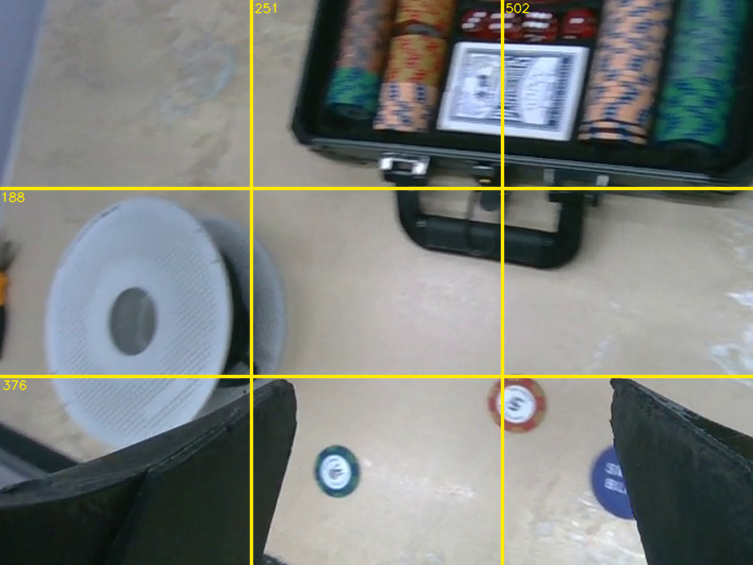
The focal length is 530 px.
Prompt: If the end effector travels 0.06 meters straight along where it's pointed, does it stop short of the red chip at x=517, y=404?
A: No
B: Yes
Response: B

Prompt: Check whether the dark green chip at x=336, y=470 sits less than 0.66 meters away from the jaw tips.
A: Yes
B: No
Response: A

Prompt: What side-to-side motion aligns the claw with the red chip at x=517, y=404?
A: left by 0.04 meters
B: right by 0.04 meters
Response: B

